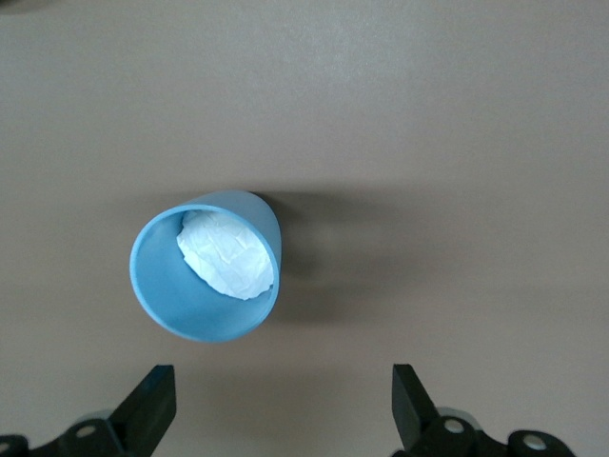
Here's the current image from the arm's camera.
Q: Estimate how far from the lens the greyer blue cup near [176, 295] is. [cm] Round it.
A: That's 23 centimeters.
Q: Where along the depth axis is pixel [261, 414], counting from the camera, in cm? Round it.
A: Looks like 35 centimeters.
Q: Camera distance of pixel [187, 264], in cm? Round it.
A: Depth: 25 centimeters.
Q: How much distance separates the camera from pixel [559, 135], in cm? Round it.
A: Its depth is about 27 centimeters.
Q: Depth estimate for pixel [244, 95], please. [cm] Round it.
A: Roughly 26 centimeters.
Q: How far back from the lens is pixel [226, 167], in cm? Round it.
A: Depth: 28 centimeters.
